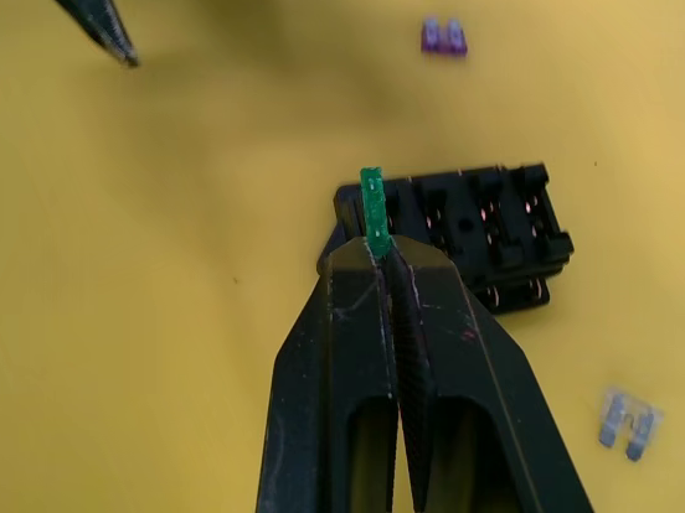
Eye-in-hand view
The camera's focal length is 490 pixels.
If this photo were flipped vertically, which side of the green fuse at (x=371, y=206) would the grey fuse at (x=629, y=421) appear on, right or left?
Right.
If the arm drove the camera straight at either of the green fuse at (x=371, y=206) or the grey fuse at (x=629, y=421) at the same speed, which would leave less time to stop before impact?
The green fuse.
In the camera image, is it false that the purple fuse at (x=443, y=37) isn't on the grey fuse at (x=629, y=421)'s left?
Yes.
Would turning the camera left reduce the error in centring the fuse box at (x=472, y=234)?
No.
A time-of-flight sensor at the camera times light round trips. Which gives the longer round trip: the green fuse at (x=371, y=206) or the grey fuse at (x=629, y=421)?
The grey fuse.
